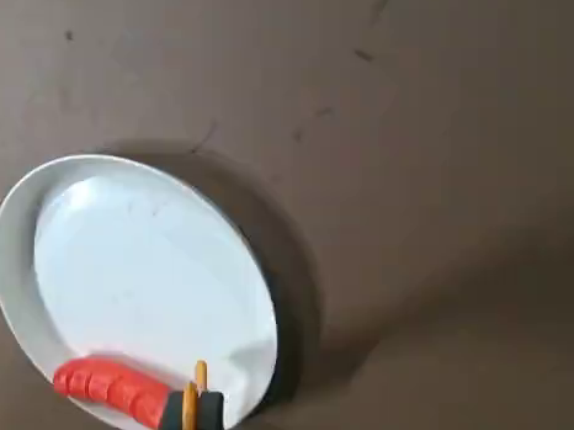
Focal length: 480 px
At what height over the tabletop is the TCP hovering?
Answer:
The tips are 101 mm up.
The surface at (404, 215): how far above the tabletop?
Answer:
Its height is 0 mm.
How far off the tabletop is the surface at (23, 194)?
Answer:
Its height is 16 mm.
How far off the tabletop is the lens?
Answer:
It's 209 mm up.
